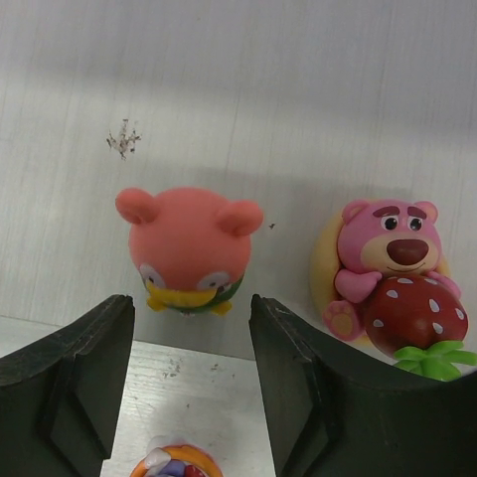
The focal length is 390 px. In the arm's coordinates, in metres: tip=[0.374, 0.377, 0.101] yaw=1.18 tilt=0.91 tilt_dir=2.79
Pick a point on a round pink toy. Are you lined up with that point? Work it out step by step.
Round pink toy: at (187, 249)
Going straight down, the gripper lands at: (185, 286)
Error right in the picture ~ 0.002 m
Error up in the picture ~ 0.014 m
Picture right, in the arm's axes = (cos(yaw), sin(yaw)) = (cos(1.18), sin(1.18)) = (0.381, 0.925)
Picture up, in the arm's axes = (-sin(yaw), cos(yaw)) = (-0.925, 0.381)
Move = error right * picture right + error up * picture up = 0.002 * (0.381, 0.925) + 0.014 * (-0.925, 0.381) = (-0.012, 0.007) m
Goal = tip + move = (0.374, 0.377) + (-0.012, 0.007) = (0.362, 0.384) m
Length of the move = sqrt((-0.012)**2 + 0.007**2) = 0.014 m
Lined up (within 0.02 m)? 0.014 < 0.02, so yes
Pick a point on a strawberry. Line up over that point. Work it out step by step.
Strawberry: at (418, 312)
Going straight down, the gripper lands at: (185, 286)
Error right in the picture ~ 0.074 m
Error up in the picture ~ -0.005 m
Picture right, in the arm's axes = (cos(yaw), sin(yaw)) = (cos(1.18), sin(1.18)) = (0.381, 0.925)
Picture up, in the arm's axes = (-sin(yaw), cos(yaw)) = (-0.925, 0.381)
Move = error right * picture right + error up * picture up = 0.074 * (0.381, 0.925) + (-0.005) * (-0.925, 0.381) = (0.033, 0.067) m
Goal = tip + move = (0.374, 0.377) + (0.033, 0.067) = (0.407, 0.444) m
Length of the move = sqrt(0.033**2 + 0.067**2) = 0.075 m
Lined up before the move (within 0.02 m)? 0.075 >= 0.02, so no
